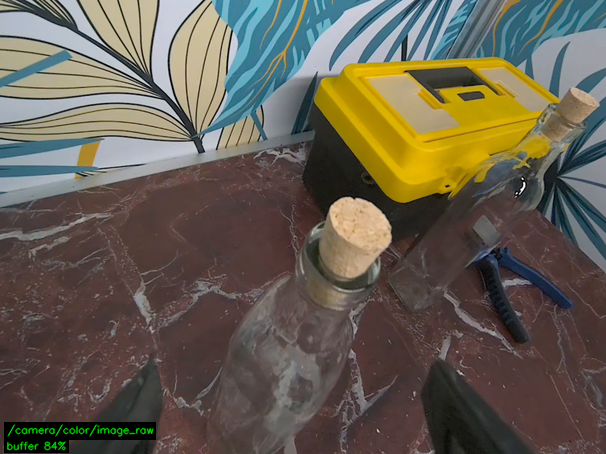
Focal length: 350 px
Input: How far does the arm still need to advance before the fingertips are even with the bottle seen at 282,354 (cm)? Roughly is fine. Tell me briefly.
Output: 5 cm or so.
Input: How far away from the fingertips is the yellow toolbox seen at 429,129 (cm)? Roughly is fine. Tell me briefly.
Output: Looks like 32 cm.
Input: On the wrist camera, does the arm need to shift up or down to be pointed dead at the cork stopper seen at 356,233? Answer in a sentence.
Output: It's up.
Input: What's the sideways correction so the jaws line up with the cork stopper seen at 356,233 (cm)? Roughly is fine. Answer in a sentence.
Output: It's 2 cm right.
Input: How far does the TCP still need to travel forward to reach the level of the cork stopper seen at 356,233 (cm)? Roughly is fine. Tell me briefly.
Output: Approximately 4 cm.
